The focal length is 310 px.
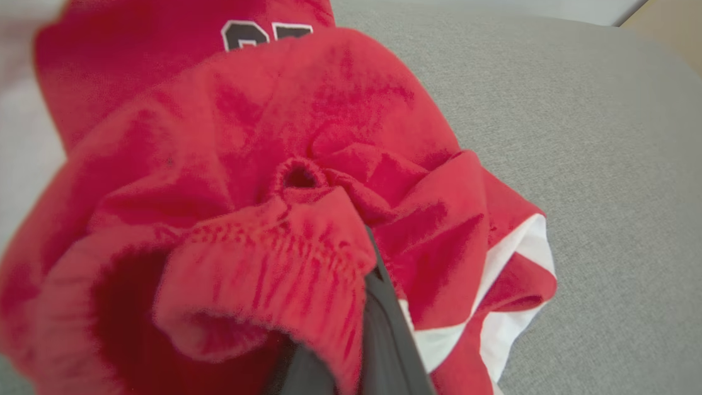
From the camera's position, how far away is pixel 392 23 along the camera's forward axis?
0.797 feet

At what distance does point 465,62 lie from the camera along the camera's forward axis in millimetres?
242

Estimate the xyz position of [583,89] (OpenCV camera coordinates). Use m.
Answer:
(0.209, -0.097, 0.273)

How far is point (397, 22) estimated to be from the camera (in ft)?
0.805

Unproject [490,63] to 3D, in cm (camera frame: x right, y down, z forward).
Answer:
(11.3, -10.9, 25.2)

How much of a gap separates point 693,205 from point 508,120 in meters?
0.177

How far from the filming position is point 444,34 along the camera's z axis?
256 millimetres

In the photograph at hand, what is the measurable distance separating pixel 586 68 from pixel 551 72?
5.8cm

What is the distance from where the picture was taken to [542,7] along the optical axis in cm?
57.8

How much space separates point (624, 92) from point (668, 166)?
0.089 meters

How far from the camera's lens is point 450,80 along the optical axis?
227mm

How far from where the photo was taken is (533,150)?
0.211m

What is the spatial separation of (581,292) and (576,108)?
0.550 ft

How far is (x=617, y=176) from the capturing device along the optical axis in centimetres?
22.2

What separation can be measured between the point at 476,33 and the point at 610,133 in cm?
14.1

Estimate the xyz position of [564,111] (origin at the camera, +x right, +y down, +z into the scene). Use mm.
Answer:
(172, -70, 246)

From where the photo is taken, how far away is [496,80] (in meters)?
0.242

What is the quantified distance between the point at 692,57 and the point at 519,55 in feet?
2.102
